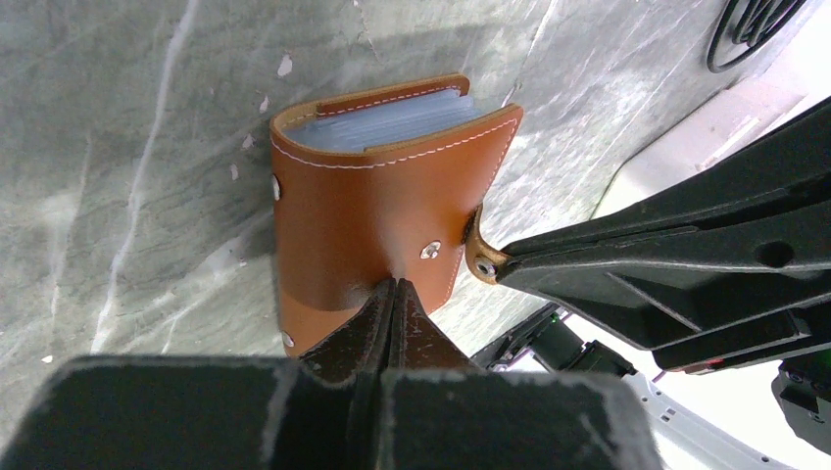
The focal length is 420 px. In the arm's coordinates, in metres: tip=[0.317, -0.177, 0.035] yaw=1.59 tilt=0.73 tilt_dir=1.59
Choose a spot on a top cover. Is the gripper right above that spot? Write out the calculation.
Top cover: at (363, 206)
Spot straight below the gripper: (350, 240)
Gap right in the picture ≈ -0.010 m (measured parallel to the ground, though from here the point appears right of the landing spot)
Gap up in the picture ≈ 0.049 m
Picture right, in the arm's axes = (cos(yaw), sin(yaw)) = (cos(1.59), sin(1.59)) = (-0.019, 1.000)
Picture up, in the arm's axes = (-sin(yaw), cos(yaw)) = (-1.000, -0.019)
Move = gap right × picture right + gap up × picture up = -0.010 × (-0.019, 1.000) + 0.049 × (-1.000, -0.019) = (-0.049, -0.011) m
Goal = tip + move = (0.317, -0.177) + (-0.049, -0.011) = (0.268, -0.188) m
Distance to move = √((-0.049)² + (-0.011)²) = 0.050 m
Lined up (within 0.02 m)? 0.050 ≥ 0.02, so no
